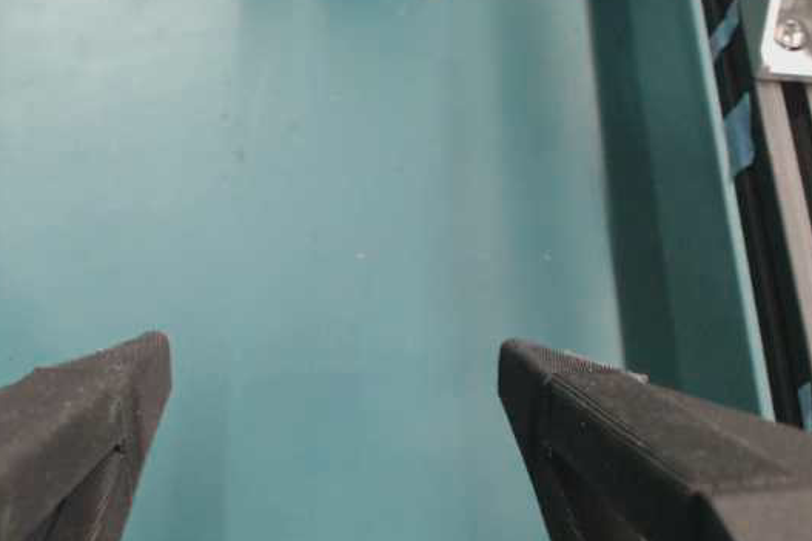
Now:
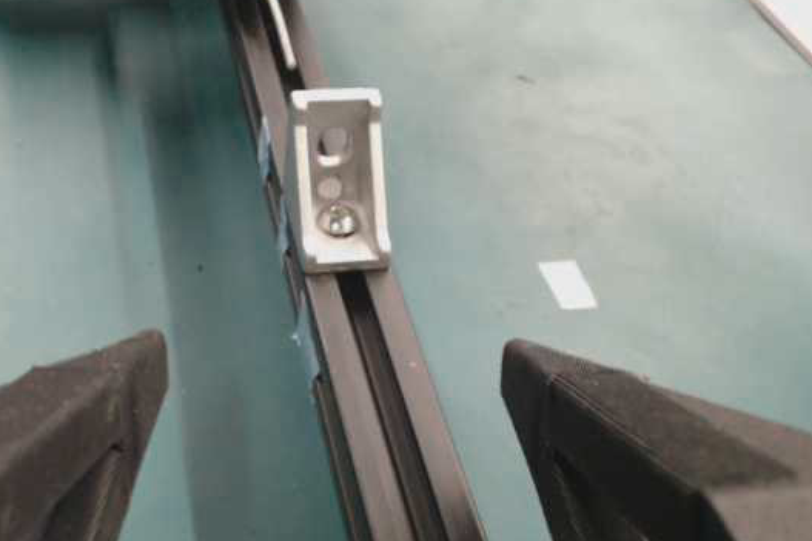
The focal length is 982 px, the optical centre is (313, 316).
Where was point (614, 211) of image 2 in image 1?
out of view
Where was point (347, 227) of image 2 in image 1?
[796, 41]
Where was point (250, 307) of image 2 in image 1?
[664, 86]
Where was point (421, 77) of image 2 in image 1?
out of view
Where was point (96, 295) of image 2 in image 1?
[532, 55]
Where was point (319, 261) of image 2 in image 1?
[772, 69]
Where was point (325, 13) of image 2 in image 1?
out of view
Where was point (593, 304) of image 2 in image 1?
out of view
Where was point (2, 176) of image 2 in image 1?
out of view
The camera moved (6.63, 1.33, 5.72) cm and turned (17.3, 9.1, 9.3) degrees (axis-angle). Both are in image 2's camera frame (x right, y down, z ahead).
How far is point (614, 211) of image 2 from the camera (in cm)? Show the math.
Match in image 1: out of view, so can't triangulate
Depth ≈ 28.9 cm
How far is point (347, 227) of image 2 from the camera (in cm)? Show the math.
Match in image 1: (796, 41)
Lens distortion: small
Corrected for the turn = (796, 41) rotated by (-17.3, -9.1, -9.3) degrees = (576, 296)
Parallax in x = 576 - 347 = 229 px
Pixels from centre = 576 - 313 = 263 px
Depth = (focal length × move right - pixels from centre × move ahead) / parallax = (982 × 6.63 - 263 × 5.72) / 229 = (6510.66 - 1504.36) / 229 = 5006.3 / 229 = 21.9 cm
